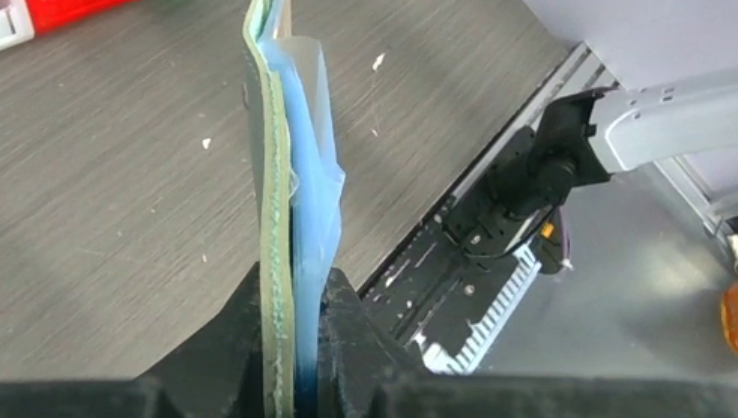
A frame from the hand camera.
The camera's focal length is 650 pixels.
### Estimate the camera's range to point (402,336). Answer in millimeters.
611

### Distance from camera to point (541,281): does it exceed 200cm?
No.

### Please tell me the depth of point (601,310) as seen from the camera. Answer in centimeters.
75.9

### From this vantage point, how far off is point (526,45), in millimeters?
862

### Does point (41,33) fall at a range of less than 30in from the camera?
Yes.

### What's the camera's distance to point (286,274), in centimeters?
9.7

